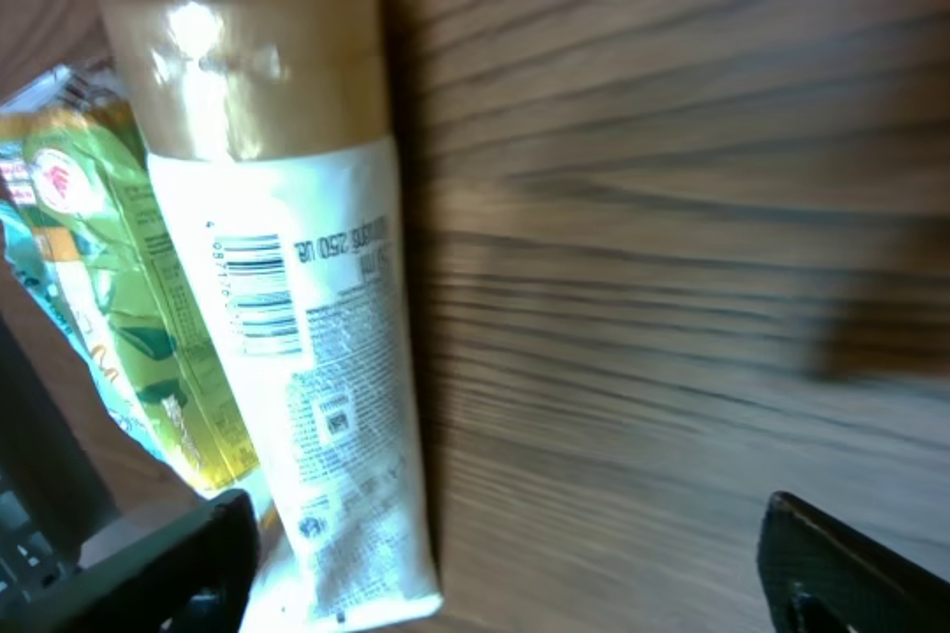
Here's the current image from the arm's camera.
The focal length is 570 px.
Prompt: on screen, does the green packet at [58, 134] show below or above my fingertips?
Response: above

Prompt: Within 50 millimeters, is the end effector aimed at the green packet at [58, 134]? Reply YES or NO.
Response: NO

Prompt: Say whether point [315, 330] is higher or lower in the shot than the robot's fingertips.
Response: higher

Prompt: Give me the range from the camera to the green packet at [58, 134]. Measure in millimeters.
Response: 127 millimeters

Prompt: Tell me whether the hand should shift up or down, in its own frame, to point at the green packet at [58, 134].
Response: up

